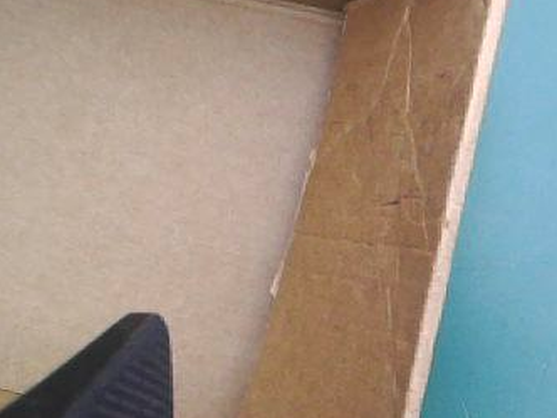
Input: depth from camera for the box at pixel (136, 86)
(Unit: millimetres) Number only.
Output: 338
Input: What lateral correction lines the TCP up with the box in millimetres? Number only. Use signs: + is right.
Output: -98
